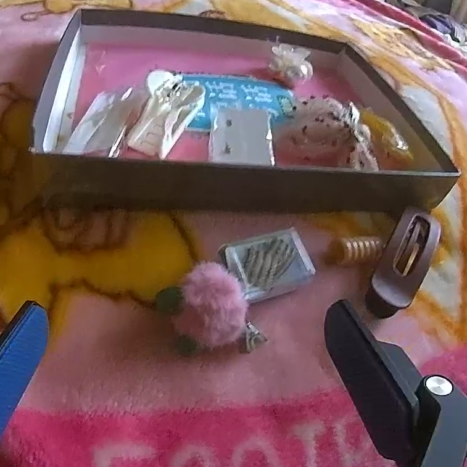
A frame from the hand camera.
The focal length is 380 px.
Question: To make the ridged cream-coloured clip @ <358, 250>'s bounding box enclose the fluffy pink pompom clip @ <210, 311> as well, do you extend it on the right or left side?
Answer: Left.

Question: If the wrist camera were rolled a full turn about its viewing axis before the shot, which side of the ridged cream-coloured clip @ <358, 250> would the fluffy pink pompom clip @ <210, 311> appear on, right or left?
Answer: Left.

